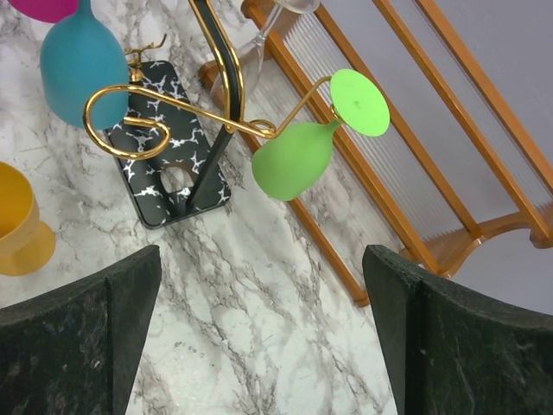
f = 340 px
- lateral gap to the green goblet near x=292, y=160: Right: 2.7 centimetres.
- fingertips to the green goblet near x=292, y=160 along approach axis: 21.2 centimetres.
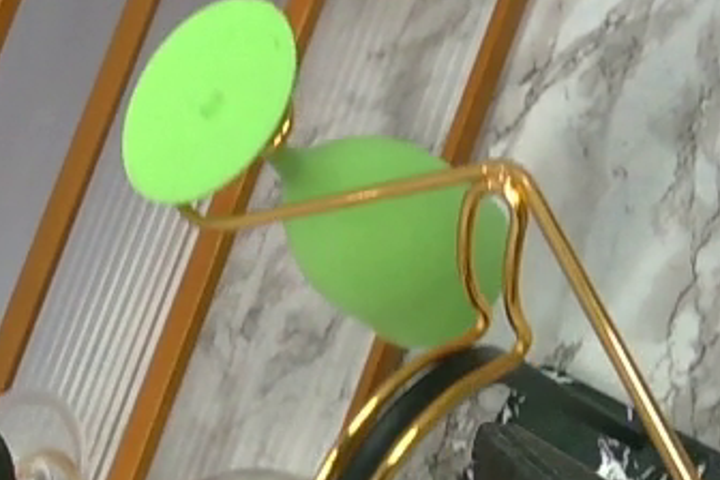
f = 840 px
- lateral gap to the green goblet near x=211, y=103: Left: 1.5 centimetres.
- fingertips to the green goblet near x=211, y=103 along approach axis: 15.8 centimetres.
